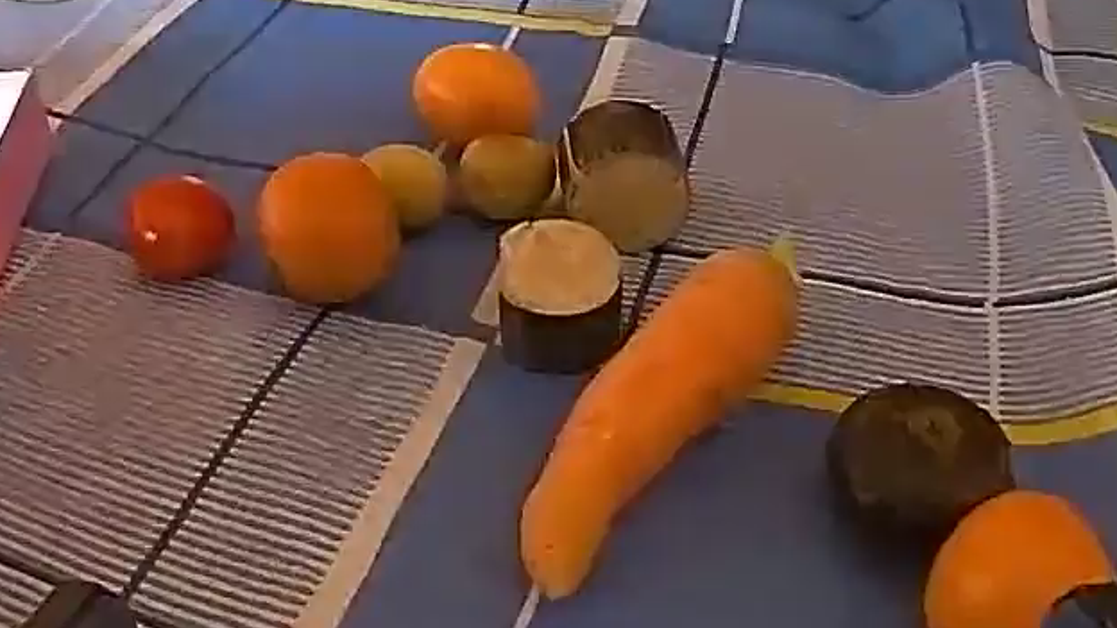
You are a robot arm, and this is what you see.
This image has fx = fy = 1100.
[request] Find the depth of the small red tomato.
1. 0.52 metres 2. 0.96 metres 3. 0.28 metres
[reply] 3
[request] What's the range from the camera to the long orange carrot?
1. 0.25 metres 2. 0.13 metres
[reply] 1
